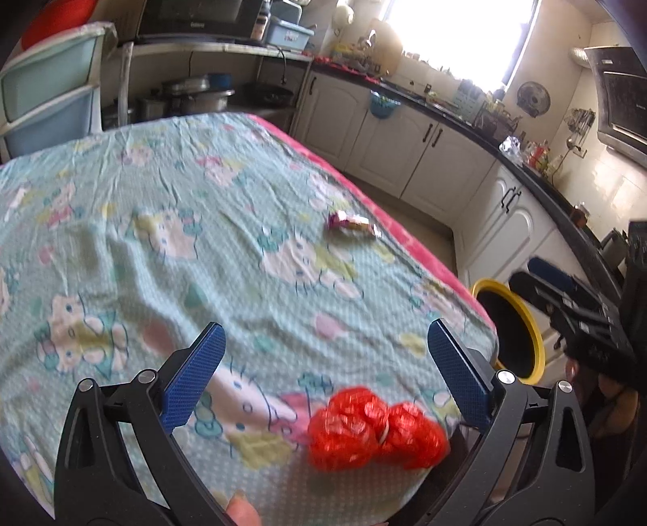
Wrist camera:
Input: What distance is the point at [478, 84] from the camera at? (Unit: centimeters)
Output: Around 128.7 centimeters.
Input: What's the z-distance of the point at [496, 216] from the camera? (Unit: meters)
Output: Around 0.998 meters.
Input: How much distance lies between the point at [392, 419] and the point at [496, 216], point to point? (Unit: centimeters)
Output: Around 121.0 centimeters.
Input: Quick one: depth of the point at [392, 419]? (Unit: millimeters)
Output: Around 151 millimeters.
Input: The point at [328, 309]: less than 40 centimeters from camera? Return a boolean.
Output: True
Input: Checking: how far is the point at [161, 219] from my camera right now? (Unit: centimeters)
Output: Around 26.3 centimeters.
